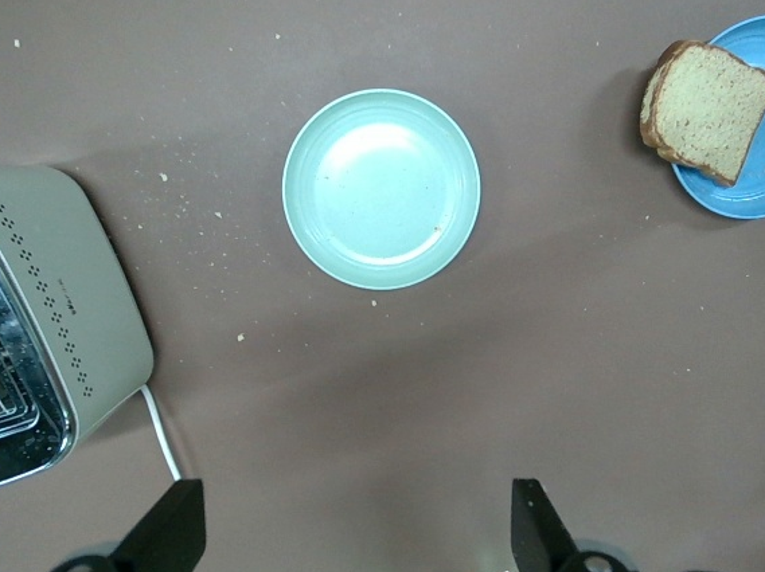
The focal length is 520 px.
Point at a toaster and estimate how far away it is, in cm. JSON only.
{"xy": [55, 351], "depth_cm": 39.8}
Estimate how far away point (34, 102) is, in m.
0.51
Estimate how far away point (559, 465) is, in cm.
62.6
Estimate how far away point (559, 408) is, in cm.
61.0
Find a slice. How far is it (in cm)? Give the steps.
Position in the image: (706, 100)
Edges: (678, 163), (728, 51)
Apparent size = sqrt((728 - 678)**2 + (163 - 51)**2) = 123 px
True size ~ 11.0 cm
Distance from the camera = focal length * true size / apparent size = 520 * 11.0 / 123 = 46.5 cm
